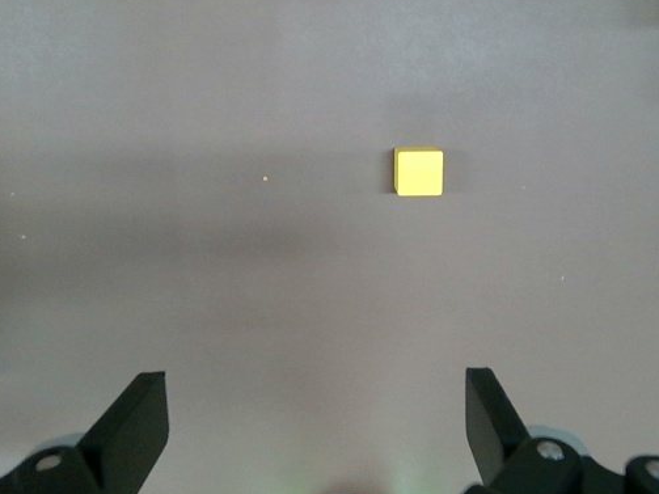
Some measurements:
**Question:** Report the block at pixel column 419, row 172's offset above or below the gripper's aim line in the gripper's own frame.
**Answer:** up 3.8 cm

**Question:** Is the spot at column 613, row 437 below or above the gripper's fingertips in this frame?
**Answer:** below

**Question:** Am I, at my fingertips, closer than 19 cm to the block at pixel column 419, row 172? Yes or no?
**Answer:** no

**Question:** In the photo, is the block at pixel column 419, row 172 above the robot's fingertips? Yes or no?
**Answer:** yes

